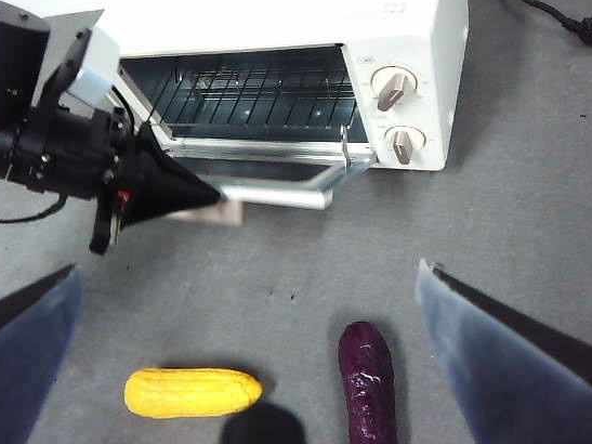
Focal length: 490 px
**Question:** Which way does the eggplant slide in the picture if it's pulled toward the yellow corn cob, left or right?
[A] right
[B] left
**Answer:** B

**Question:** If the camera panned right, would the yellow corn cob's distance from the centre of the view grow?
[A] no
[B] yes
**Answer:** B

